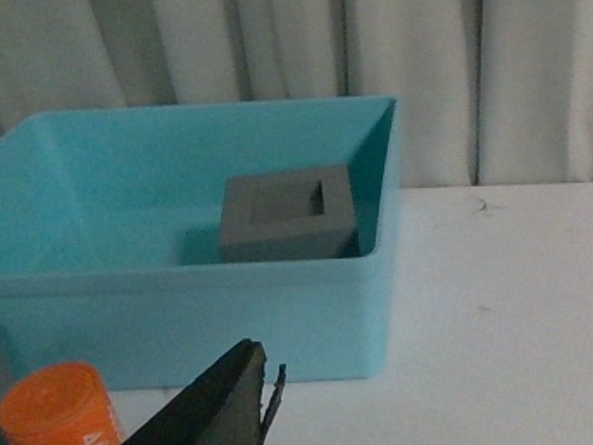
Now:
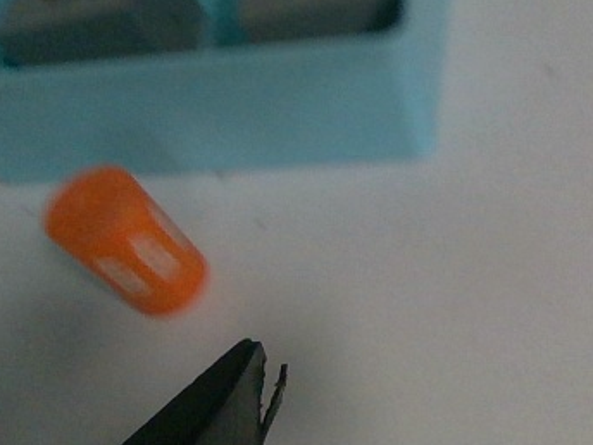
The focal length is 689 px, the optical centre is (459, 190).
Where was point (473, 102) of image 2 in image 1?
[417, 333]
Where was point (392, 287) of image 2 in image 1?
out of view
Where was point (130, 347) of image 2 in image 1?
out of view
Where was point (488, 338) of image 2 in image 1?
out of view
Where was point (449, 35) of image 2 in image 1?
[395, 276]
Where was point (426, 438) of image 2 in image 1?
out of view
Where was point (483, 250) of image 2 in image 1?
out of view
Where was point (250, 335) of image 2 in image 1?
out of view
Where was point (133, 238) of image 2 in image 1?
[91, 432]
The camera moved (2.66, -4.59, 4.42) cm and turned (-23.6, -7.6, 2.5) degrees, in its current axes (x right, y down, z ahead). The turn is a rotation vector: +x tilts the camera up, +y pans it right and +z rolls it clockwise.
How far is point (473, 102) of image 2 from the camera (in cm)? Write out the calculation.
In image 1: (417, 333)
Lens distortion: small
Without the rotation = (417, 333) rotated by (23.6, 7.6, -2.5) degrees = (510, 44)
Shift in y = 44 - 102 = -58 px
Pixels from centre = 44 - 190 = -146 px
Depth = (focal length * move down - pixels from centre * move ahead) / shift = (689 * (-4.59) - (-146) * 4.42) / (-58) = (-3162.51 - (-645.32)) / (-58) = -2517.19 / (-58) = 43.4 cm
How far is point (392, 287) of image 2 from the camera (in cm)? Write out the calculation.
In image 1: out of view, so can't triangulate
Depth by eye ~ 37.2 cm
